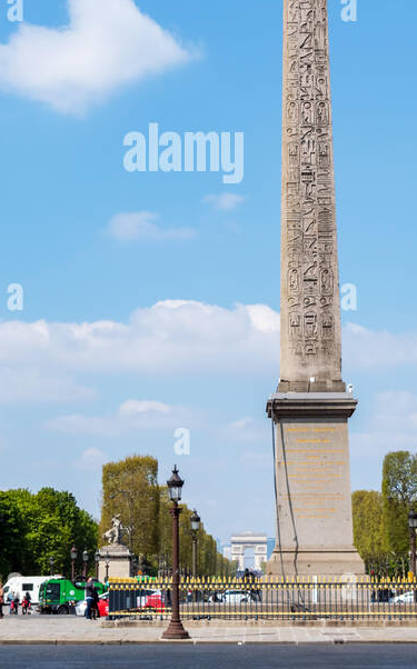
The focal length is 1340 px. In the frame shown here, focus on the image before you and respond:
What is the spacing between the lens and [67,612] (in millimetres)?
60051

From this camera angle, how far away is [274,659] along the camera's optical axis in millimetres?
23664

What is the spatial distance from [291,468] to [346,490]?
1.61 m

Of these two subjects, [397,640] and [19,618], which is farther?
[19,618]

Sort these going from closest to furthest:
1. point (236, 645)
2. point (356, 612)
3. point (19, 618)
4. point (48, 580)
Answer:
point (236, 645) < point (356, 612) < point (19, 618) < point (48, 580)

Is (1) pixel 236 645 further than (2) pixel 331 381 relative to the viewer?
No

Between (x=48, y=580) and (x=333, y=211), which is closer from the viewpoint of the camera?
(x=333, y=211)

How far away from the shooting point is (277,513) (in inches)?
1446

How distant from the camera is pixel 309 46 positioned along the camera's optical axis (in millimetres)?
37020

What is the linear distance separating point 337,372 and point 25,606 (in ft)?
86.8

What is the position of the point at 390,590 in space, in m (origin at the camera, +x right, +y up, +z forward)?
(5.37, -7.51, 40.70)

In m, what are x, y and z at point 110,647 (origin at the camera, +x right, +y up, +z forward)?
(-2.05, -6.49, 28.79)

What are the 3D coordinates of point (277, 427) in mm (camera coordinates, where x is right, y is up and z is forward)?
(1848, -2463, 36571)

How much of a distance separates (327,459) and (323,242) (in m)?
5.80

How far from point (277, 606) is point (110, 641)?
690 cm

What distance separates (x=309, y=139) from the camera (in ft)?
121

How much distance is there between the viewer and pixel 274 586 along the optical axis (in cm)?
3596

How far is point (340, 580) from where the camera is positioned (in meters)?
36.0

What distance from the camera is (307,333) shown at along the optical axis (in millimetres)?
36282

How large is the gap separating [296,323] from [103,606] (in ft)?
39.3

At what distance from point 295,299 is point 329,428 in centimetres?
356

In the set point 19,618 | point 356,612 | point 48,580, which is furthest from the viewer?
point 48,580

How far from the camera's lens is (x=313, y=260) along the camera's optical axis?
119ft
